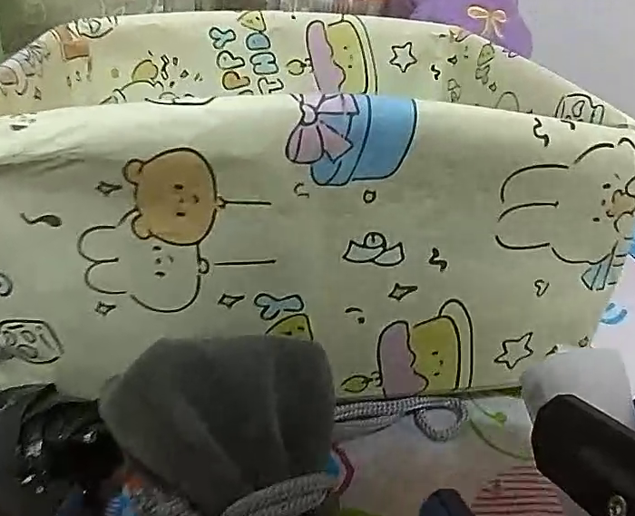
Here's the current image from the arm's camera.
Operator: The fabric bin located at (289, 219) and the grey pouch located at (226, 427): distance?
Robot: 4.9 centimetres
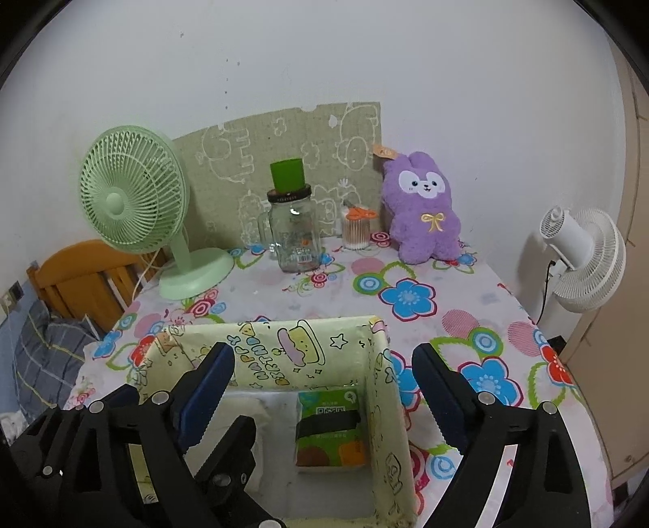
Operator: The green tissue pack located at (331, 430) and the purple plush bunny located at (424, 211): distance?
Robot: 35.7 centimetres
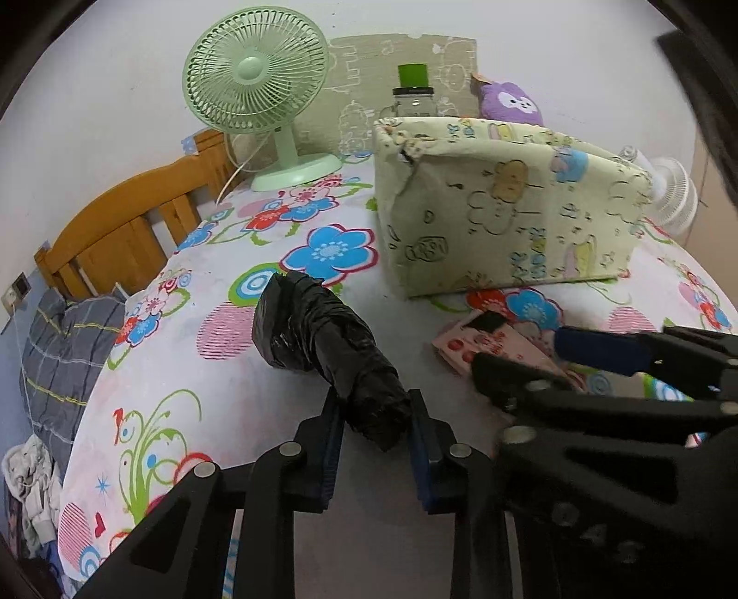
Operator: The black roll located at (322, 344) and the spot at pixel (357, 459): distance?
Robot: 5.3 centimetres
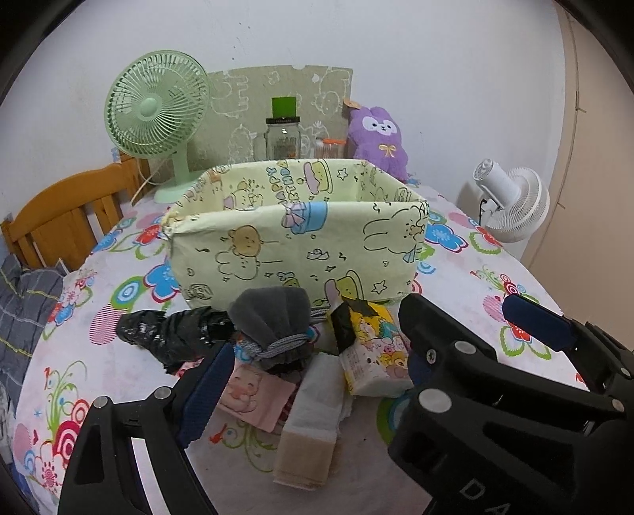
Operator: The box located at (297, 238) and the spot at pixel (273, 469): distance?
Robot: 15.0 centimetres
